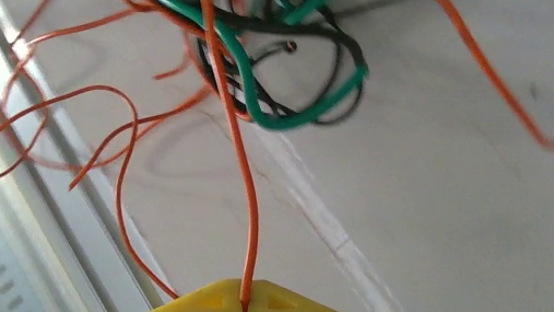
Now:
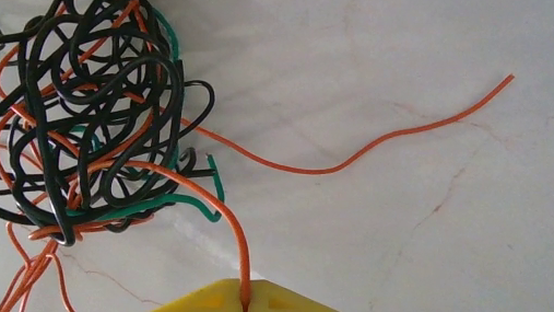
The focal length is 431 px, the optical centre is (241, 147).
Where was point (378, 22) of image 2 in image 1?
out of view
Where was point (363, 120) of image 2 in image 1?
out of view
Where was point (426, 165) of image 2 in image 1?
out of view
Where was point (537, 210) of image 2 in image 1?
out of view
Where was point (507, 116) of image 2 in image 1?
out of view
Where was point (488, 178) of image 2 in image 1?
out of view
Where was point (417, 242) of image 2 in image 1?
out of view
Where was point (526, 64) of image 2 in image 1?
out of view
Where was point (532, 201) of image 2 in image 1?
out of view
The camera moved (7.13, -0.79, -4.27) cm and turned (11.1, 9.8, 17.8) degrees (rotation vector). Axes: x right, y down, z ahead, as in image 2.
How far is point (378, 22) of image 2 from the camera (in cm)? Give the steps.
Match in image 1: out of view, so can't triangulate
Depth by eye ≈ 16.7 cm
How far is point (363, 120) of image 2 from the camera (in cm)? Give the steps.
Match in image 1: out of view, so can't triangulate
Depth by eye ≈ 17.1 cm
